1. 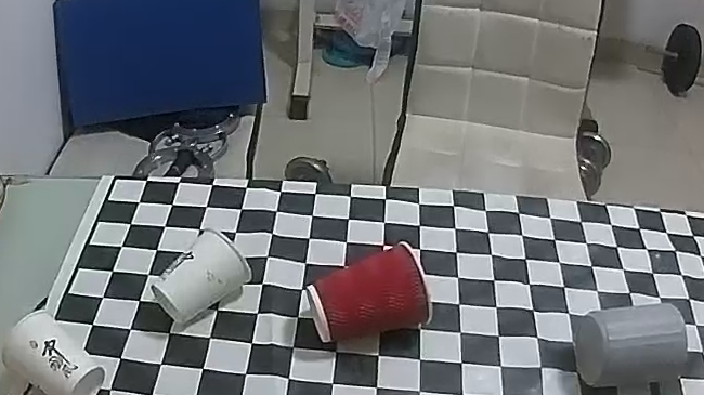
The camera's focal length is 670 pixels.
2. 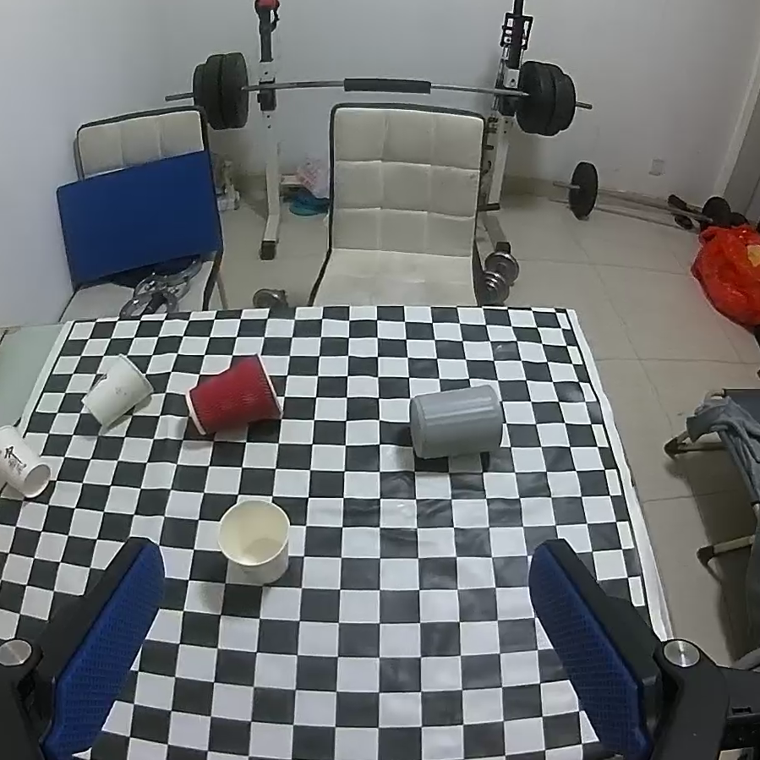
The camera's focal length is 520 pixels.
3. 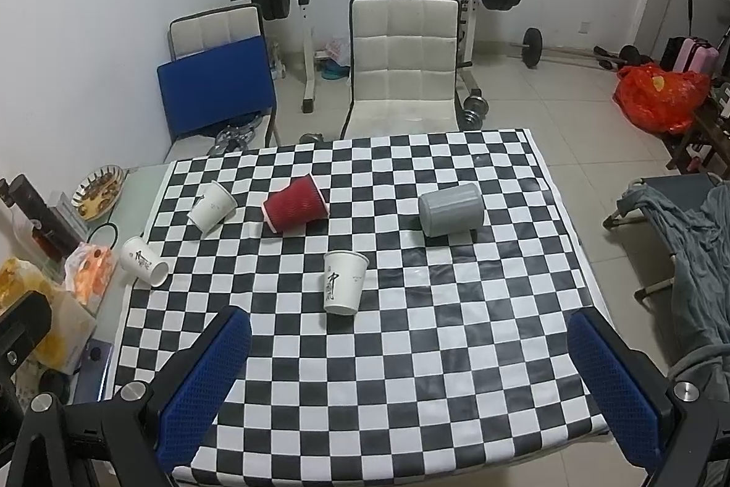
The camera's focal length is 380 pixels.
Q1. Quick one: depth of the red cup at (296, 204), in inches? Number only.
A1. 26.4

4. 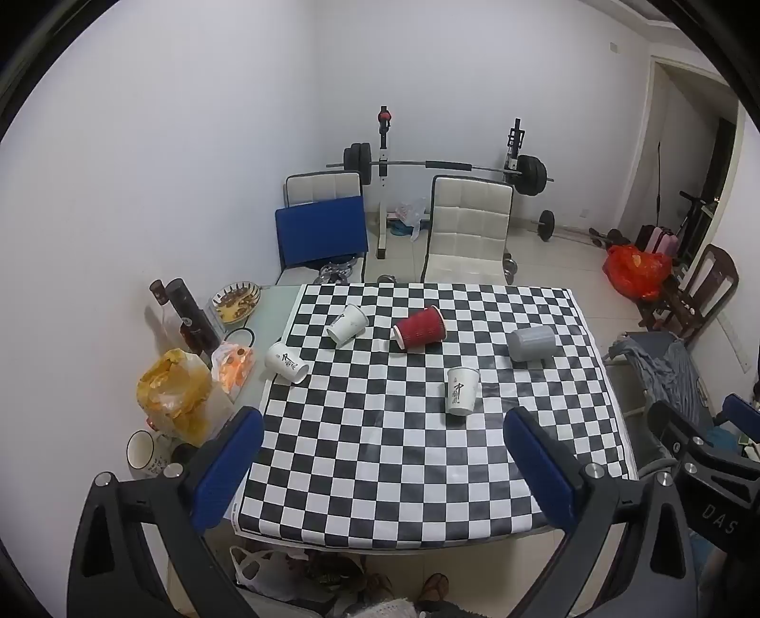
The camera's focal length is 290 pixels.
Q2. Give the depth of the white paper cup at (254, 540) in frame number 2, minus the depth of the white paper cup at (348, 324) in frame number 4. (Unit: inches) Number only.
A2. -7.2

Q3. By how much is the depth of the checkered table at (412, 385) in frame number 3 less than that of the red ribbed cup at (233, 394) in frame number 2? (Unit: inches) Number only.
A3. 4.9

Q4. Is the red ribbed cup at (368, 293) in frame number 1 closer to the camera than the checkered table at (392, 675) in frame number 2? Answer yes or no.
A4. no

